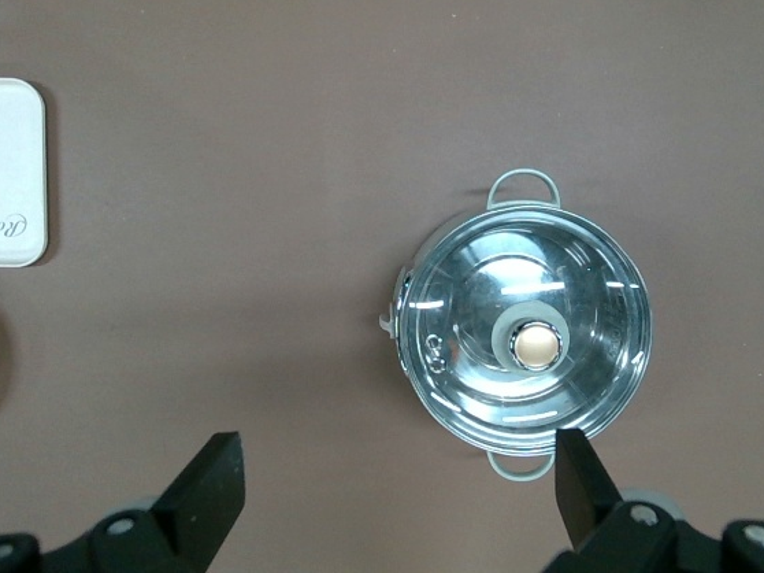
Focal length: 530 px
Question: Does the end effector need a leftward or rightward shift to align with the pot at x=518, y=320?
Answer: Right

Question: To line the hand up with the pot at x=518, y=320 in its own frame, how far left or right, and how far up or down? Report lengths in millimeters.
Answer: 87 millimeters to the right, 41 millimeters down

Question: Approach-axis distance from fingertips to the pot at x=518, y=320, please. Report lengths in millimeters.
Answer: Around 301 millimeters

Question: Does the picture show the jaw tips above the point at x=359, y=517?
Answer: Yes

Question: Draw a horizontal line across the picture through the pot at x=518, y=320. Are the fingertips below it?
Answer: Yes

